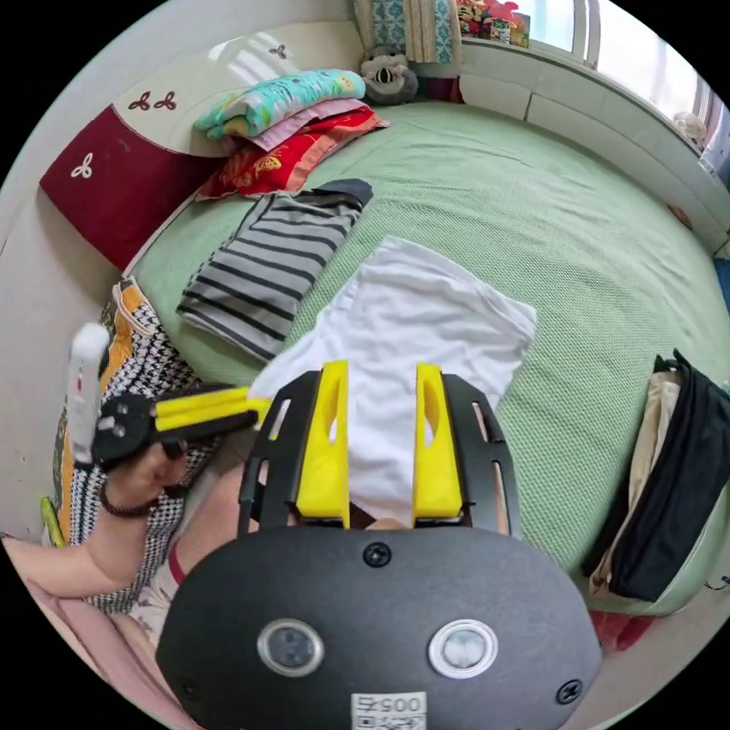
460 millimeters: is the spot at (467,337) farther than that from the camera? no
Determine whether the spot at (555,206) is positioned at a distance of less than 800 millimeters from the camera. yes
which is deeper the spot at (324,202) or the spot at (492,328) the spot at (324,202)
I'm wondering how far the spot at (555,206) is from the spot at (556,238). 165 millimeters
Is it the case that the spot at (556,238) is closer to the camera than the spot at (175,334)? yes
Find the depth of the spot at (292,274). 378 millimeters
